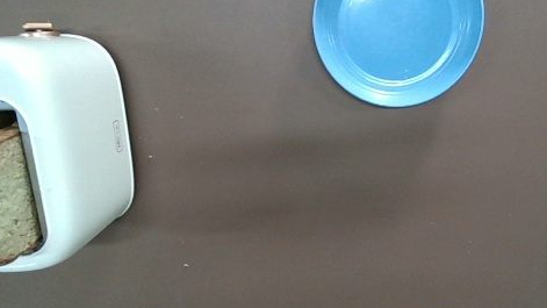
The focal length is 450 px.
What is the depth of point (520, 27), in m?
0.55
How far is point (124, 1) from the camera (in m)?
0.53
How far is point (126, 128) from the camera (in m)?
0.55
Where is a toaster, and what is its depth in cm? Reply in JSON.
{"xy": [50, 83], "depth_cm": 40.9}
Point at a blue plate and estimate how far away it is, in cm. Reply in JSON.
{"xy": [398, 18], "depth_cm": 53.7}
